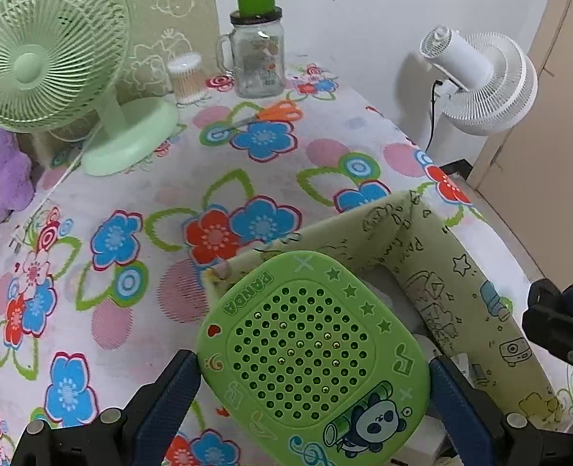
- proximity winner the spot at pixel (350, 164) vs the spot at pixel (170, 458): the spot at pixel (170, 458)
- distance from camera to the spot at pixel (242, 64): 391 mm
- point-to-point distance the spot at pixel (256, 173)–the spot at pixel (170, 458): 306 mm
